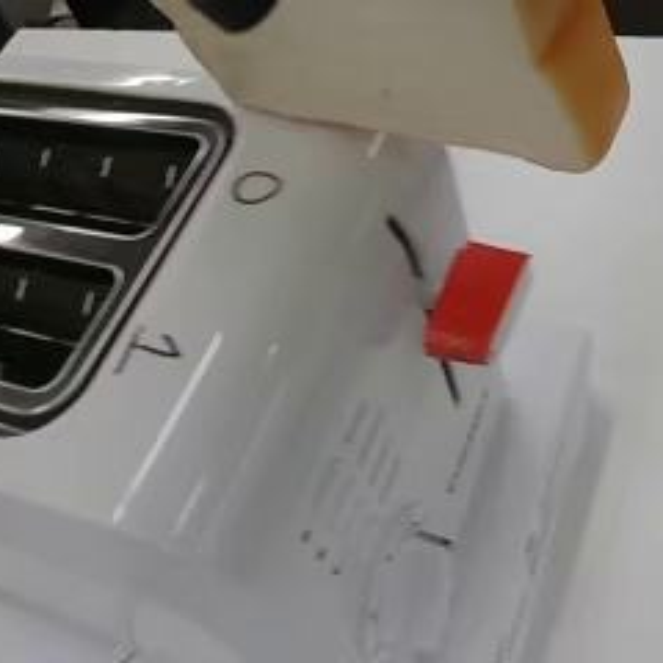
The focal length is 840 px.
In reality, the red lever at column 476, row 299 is 0.8 inches wide.
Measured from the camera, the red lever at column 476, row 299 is 9.2 inches away.
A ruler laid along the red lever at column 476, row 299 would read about 1.4 inches.
